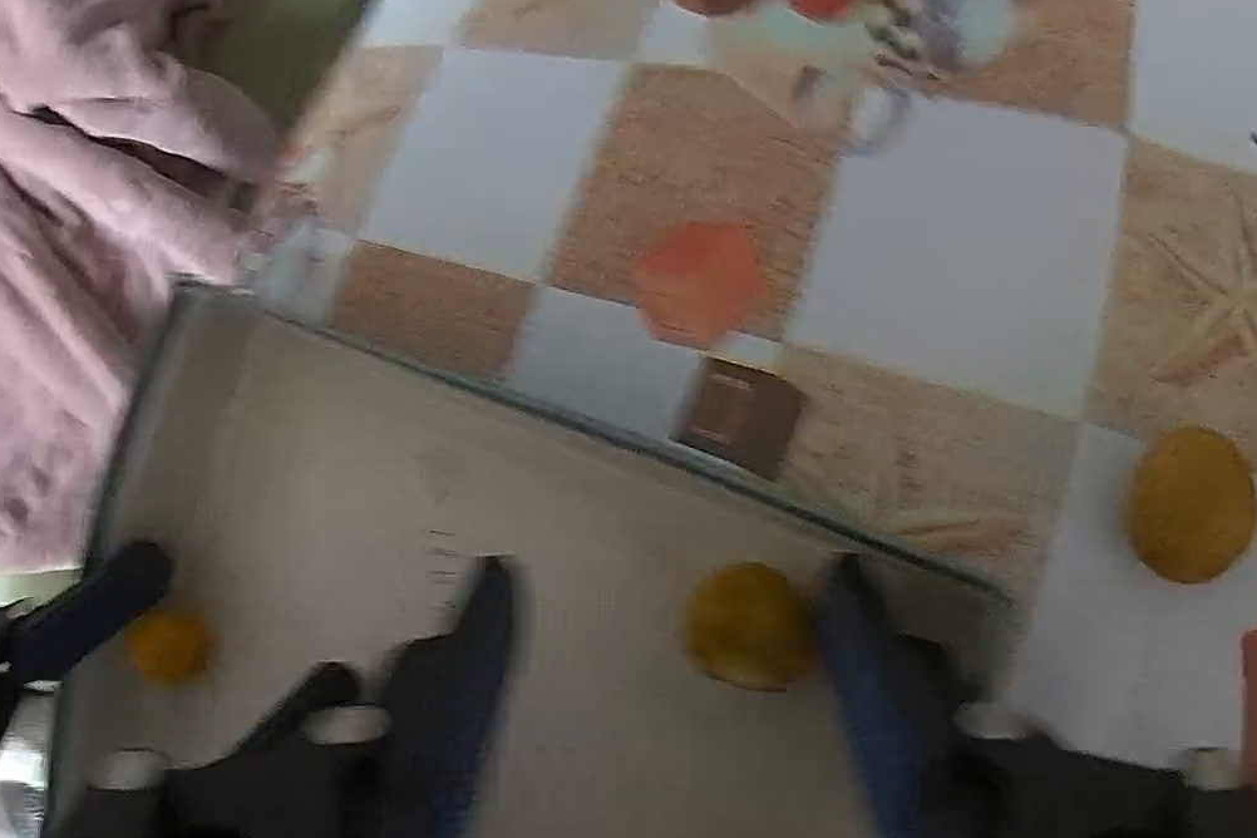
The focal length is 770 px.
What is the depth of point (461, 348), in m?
0.186
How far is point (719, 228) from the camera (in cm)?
17.1
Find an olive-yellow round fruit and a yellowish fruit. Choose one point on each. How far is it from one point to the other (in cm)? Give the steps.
Olive-yellow round fruit: pixel (745, 615), depth ≈ 12.3 cm
Yellowish fruit: pixel (1191, 502), depth ≈ 10.3 cm
Offset across the image ≈ 7.4 cm
Depth offset = 12.3 − 10.3 = 2.0 cm
Straight-line distance = √(offset across the image² + depth offset²) = √(7.4² + 2.0²) = 7.7 cm
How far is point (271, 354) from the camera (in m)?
0.200
